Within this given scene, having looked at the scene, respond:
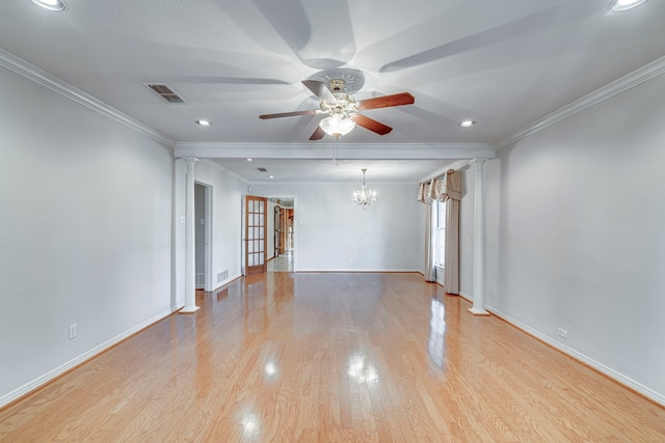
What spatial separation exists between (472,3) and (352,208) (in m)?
6.36

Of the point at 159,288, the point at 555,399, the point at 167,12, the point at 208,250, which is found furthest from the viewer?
the point at 208,250

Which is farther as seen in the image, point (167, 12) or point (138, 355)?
point (138, 355)

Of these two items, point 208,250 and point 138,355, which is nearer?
point 138,355

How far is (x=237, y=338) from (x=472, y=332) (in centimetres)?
286

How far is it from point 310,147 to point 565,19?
313 cm

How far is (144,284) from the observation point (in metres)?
3.62

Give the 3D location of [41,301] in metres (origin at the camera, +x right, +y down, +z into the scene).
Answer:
(-2.34, 0.64, 2.31)

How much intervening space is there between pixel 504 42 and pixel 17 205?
144 inches

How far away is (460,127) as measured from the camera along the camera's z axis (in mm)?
3551

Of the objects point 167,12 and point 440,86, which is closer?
point 167,12

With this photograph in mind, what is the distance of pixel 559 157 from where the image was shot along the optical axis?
3.12m

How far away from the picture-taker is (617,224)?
249 centimetres

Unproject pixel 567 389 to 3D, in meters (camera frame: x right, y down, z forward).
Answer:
(1.92, 1.37, 2.34)

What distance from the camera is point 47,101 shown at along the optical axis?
2.38 metres

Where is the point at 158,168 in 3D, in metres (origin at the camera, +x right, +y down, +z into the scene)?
(-2.37, -0.72, 3.92)

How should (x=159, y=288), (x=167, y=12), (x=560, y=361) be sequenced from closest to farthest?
1. (x=167, y=12)
2. (x=560, y=361)
3. (x=159, y=288)

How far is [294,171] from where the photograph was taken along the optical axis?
6422mm

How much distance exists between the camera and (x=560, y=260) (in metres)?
3.10

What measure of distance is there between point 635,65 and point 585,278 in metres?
1.85

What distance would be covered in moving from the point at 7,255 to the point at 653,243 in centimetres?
483

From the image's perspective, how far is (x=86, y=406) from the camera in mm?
2119

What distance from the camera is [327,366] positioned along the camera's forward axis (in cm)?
270
